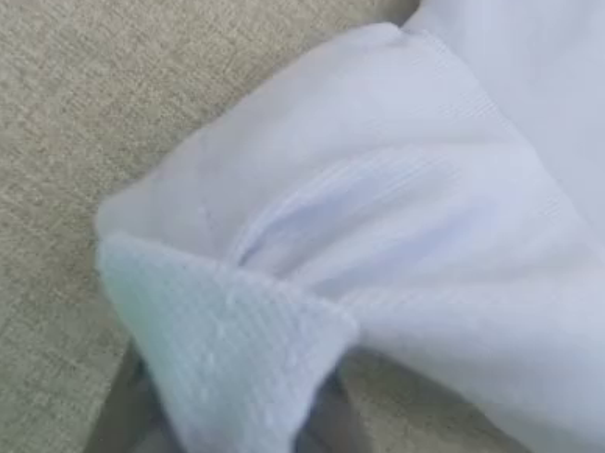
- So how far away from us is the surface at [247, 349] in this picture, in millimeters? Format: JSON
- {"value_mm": 72}
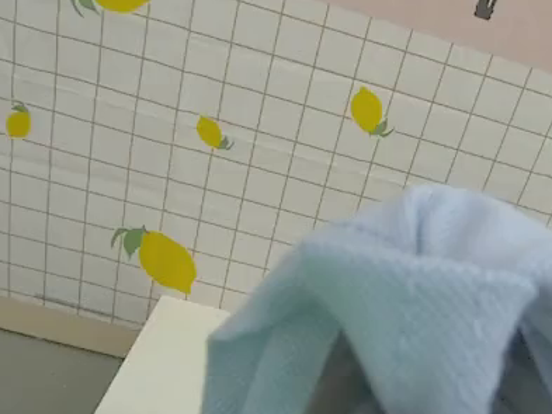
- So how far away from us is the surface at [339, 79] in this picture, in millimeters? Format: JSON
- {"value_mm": 805}
